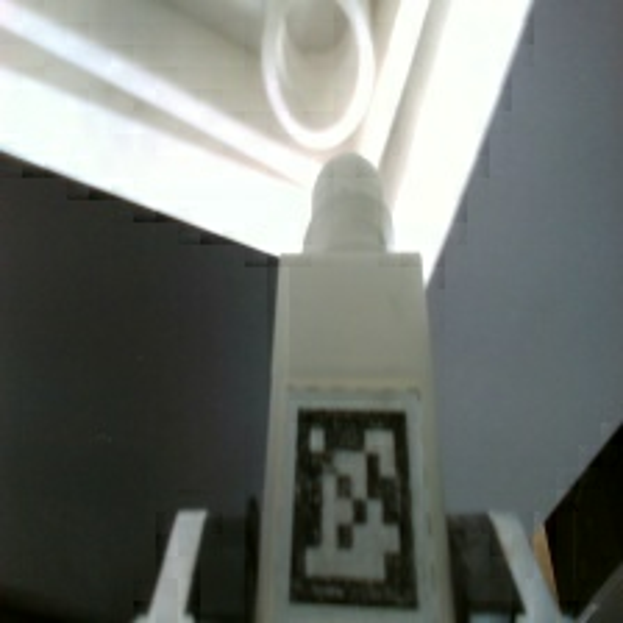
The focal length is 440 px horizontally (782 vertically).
Give me the range from the camera to the spot at pixel column 237, row 76.
Answer:
It's about 6.0 inches away.
In this picture, how far from the camera is the spot at pixel column 104, row 518?
Answer:
It's 12.4 inches away.
In the actual world, the spot at pixel column 132, row 435 is how far from the spot at pixel column 237, row 76?
Answer:
I'd say 6.8 inches.
What's the as-the-crow-flies distance from the spot at pixel column 120, row 510 to the spot at pixel column 104, row 518?
Answer:
0.6 inches or so.
